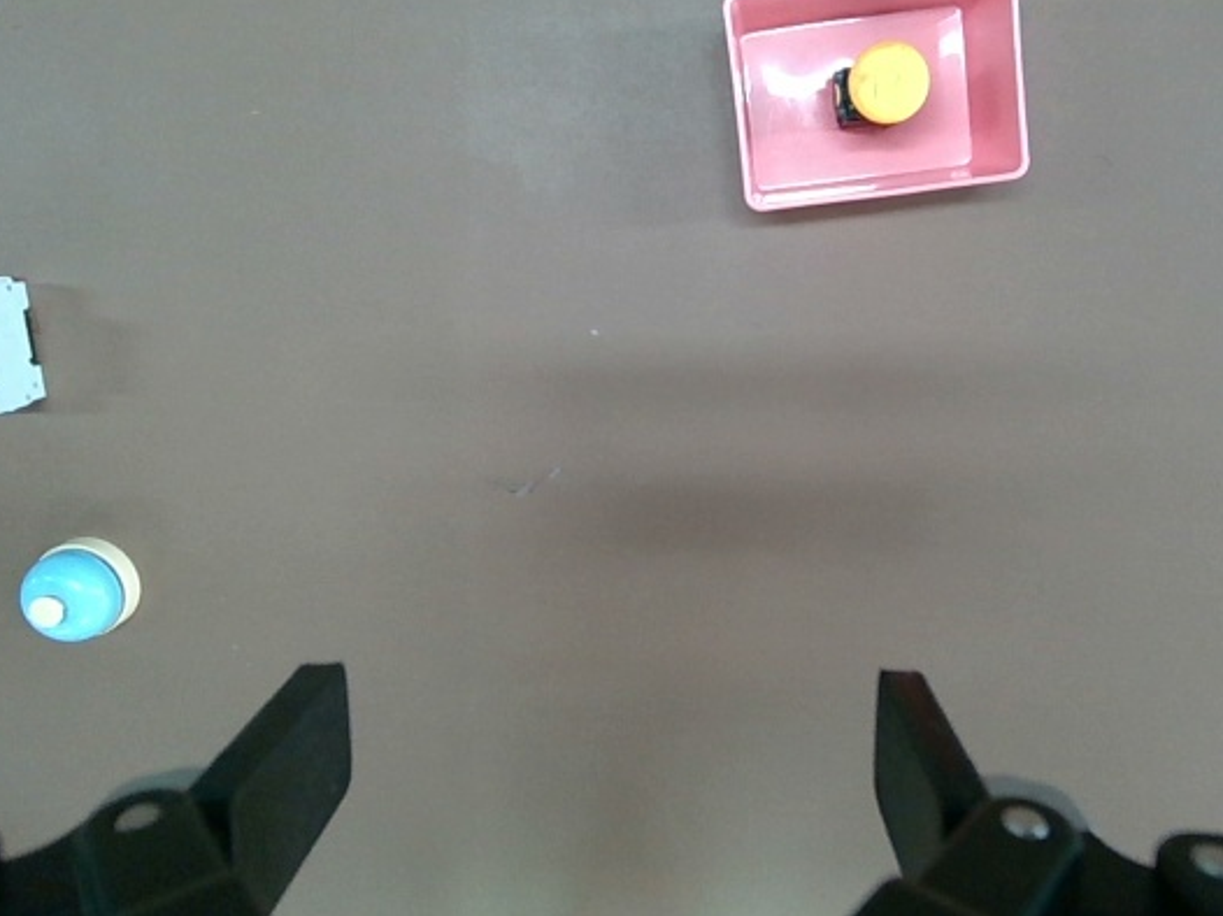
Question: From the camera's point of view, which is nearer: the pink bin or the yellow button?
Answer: The closer one is the yellow button.

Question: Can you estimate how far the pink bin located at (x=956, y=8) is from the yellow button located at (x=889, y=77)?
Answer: They're about 10.4 cm apart.

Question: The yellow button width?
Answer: Around 3.8 cm, I'd say.

